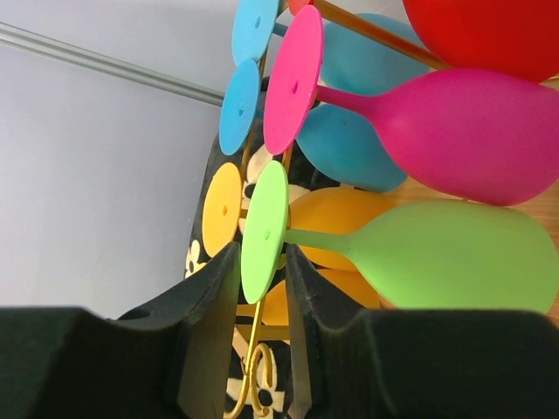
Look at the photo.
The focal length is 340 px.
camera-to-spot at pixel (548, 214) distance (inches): 14.2
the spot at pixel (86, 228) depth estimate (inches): 30.7
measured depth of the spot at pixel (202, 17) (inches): 21.0
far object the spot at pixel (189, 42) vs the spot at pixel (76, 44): spot at pixel (76, 44)
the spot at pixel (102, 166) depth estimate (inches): 30.9
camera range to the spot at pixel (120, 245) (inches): 32.1
